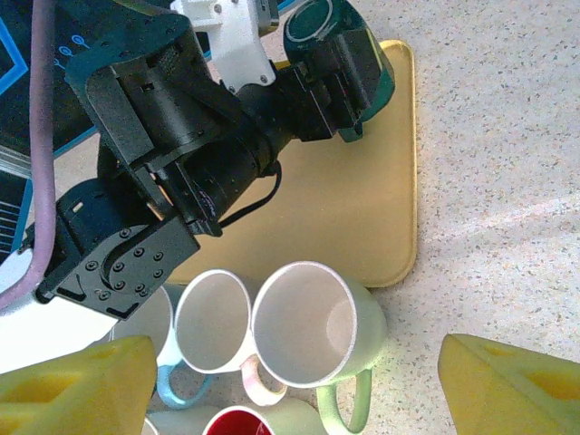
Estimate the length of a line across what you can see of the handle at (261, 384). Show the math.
True span ≈ 3.7 cm
Opposite edges: (242, 365), (277, 401)
Span in the image = √((277 - 242)² + (401 - 365)²) = 50 px
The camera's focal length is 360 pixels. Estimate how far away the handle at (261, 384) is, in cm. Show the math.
Distance = focal length · true span / span in the image = 360 · 3.7 / 50 = 26.6 cm
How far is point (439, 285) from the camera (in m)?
0.296
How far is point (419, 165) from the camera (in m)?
0.336
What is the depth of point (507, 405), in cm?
6.6
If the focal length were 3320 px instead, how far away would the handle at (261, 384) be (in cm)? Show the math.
Distance = focal length · true span / span in the image = 3320 · 3.7 / 50 = 245.7 cm
